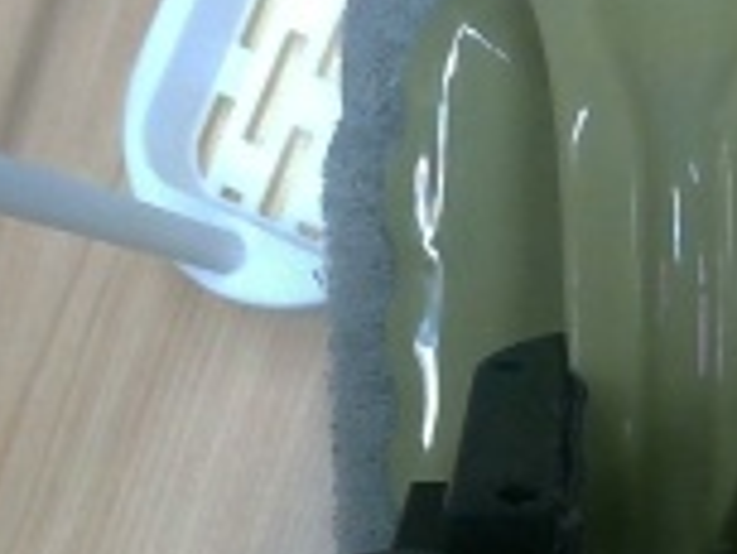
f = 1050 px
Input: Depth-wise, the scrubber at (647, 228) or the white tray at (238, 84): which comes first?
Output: The scrubber
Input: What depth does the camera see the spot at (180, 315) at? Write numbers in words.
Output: Twenty-three centimetres
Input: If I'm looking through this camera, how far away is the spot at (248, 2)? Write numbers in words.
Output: Twenty-one centimetres
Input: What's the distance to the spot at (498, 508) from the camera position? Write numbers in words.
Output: Seven centimetres
